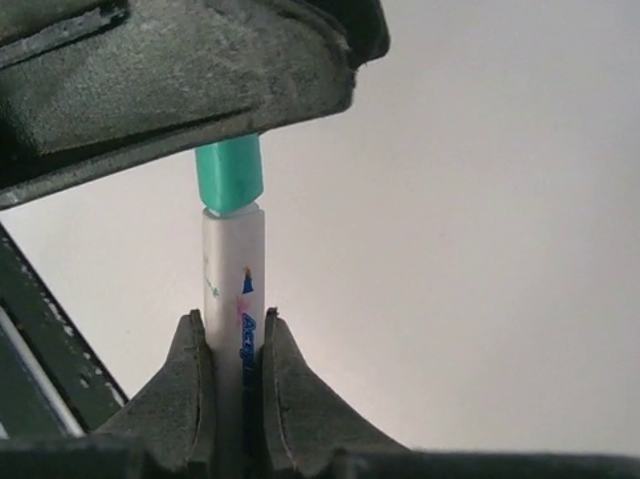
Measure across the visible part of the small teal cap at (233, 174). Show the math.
True size ≈ 1.2 cm
Opposite edges: (197, 180), (261, 170)
Size in the image = √((261 − 197)² + (180 − 170)²) = 65 px
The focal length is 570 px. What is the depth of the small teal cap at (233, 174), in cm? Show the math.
Distance from the camera = focal length × true size ÷ size in the image = 570 × 1.2 ÷ 65 = 10.5 cm
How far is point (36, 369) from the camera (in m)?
0.484
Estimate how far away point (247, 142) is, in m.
0.104
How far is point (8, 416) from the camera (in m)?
0.496
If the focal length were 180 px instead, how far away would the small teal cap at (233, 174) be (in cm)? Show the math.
Distance from the camera = focal length × true size ÷ size in the image = 180 × 1.2 ÷ 65 = 3.3 cm
